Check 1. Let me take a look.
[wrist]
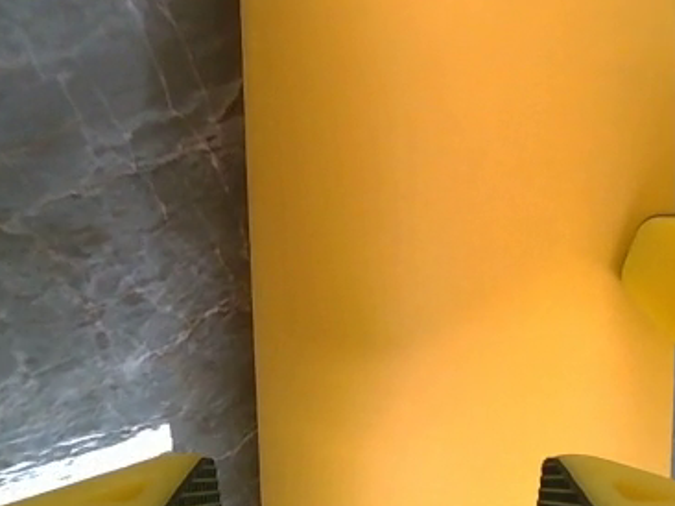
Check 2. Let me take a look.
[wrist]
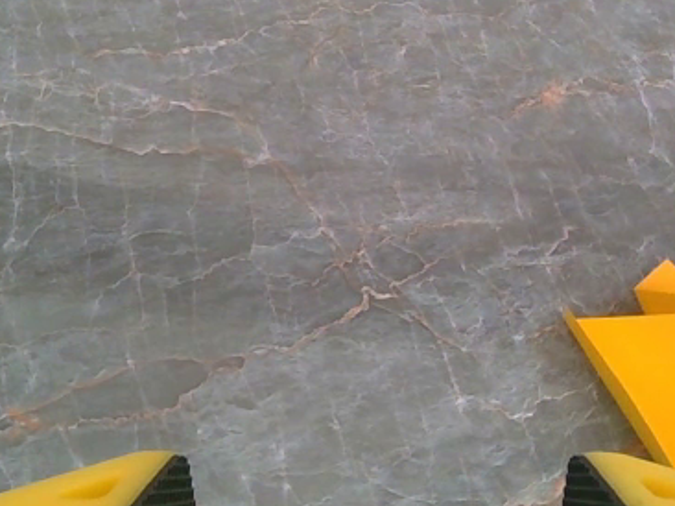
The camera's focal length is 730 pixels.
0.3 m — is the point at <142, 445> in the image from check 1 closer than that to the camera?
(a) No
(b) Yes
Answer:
(b)
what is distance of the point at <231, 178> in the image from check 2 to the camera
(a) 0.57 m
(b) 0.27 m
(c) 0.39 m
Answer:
(b)
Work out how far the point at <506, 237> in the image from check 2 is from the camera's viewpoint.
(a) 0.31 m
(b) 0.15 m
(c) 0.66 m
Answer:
(a)
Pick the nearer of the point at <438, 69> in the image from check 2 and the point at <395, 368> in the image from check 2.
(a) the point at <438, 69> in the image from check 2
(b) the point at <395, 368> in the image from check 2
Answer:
(b)
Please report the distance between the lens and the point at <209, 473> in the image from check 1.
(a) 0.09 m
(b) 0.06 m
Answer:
(a)
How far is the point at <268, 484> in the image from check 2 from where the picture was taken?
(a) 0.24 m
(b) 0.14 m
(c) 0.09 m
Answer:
(a)
